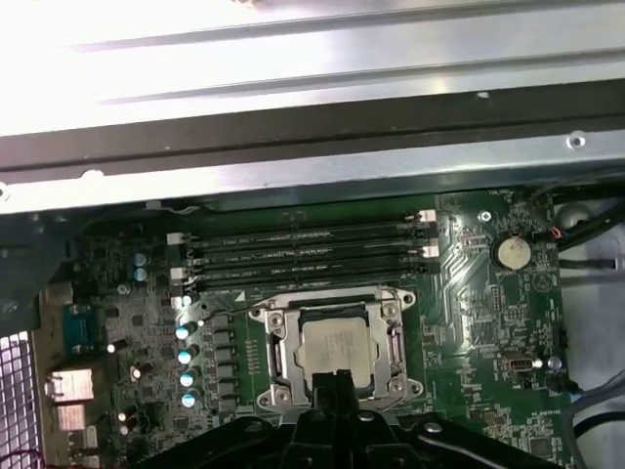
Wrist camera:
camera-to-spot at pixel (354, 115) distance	9 cm
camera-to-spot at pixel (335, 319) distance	23 cm
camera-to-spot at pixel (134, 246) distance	24 cm
